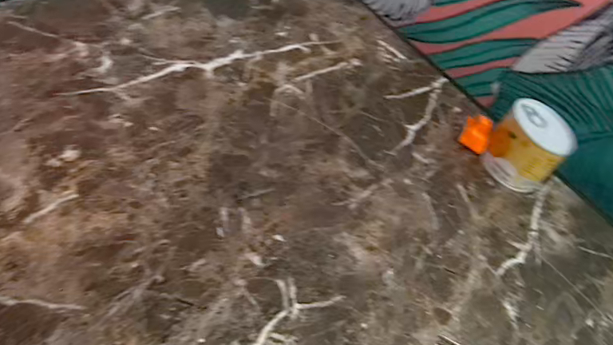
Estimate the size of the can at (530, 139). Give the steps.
Physical size ≈ 9.4 cm
Edges: (495, 177), (556, 113)
Size in pixels = √((556 - 495)² + (177 - 113)²) = 88 px
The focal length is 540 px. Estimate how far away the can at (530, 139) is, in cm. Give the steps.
Distance from the camera = focal length · physical size / size in pixels = 540 · 9.4 / 88 = 57.7 cm
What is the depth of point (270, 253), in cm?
43.8
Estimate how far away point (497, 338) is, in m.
0.474
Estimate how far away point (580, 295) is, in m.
0.543
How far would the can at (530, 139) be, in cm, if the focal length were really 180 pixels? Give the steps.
Distance from the camera = focal length · physical size / size in pixels = 180 · 9.4 / 88 = 19.2 cm
